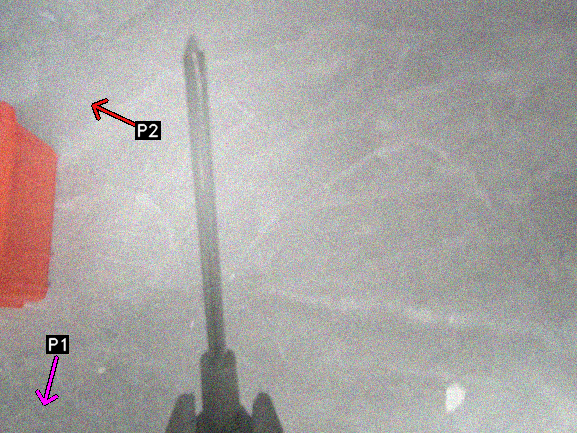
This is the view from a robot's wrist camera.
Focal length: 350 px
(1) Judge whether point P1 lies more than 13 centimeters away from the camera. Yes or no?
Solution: Yes.
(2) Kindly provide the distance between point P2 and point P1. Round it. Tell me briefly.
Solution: Looks like 22 centimeters.
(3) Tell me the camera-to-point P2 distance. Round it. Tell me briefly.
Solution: Approximately 28 centimeters.
